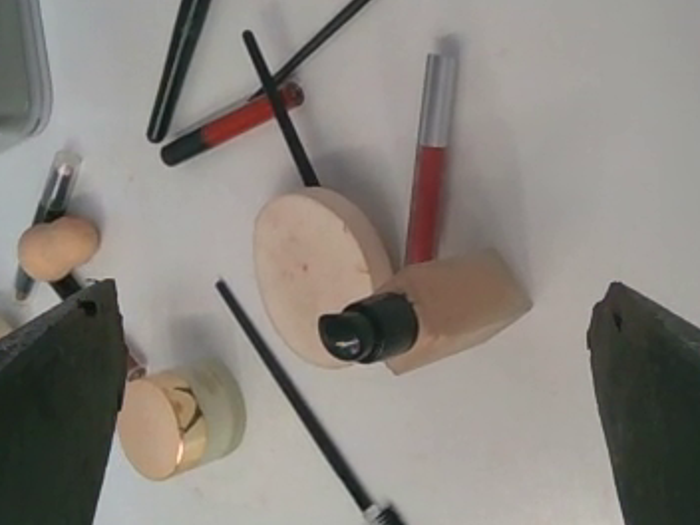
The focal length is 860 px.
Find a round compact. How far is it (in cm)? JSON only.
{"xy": [321, 257], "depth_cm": 39.8}
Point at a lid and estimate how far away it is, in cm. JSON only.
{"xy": [368, 333], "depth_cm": 29.7}
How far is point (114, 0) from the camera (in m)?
0.52
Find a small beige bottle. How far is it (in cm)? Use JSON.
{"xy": [450, 299], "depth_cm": 32.6}
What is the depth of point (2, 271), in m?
0.63
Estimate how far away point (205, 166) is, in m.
0.48
